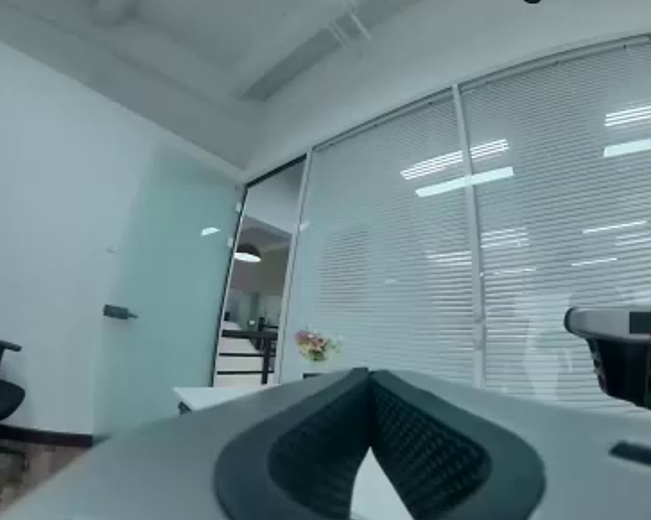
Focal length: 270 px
please estimate depth for the spot at pixel (259, 31)
In metres, please.
~2.12 m.
please estimate depth for the spot at pixel (580, 165)
In metres, please.
~0.76 m.
Report the depth value at the spot at pixel (440, 189). In metres, please.
~1.20 m.
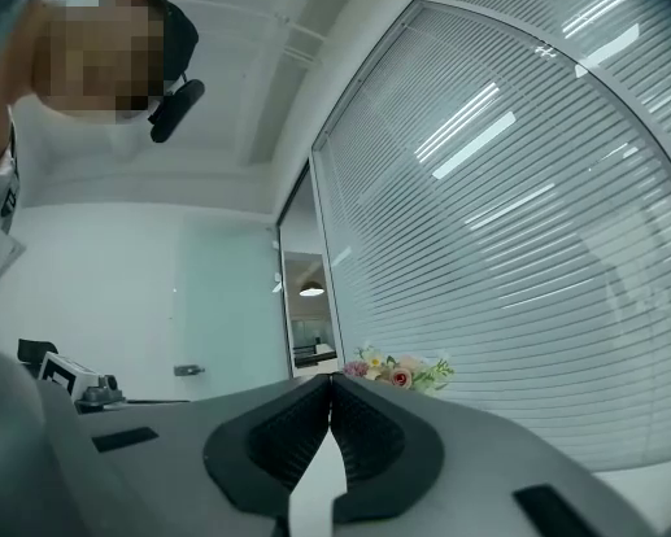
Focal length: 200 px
please estimate depth for the spot at pixel (418, 271)
In metres, please.
~0.56 m.
please estimate depth for the spot at pixel (478, 381)
In metres, please.
~0.37 m.
Report the depth value at the spot at pixel (496, 201). In metres, please.
~0.37 m.
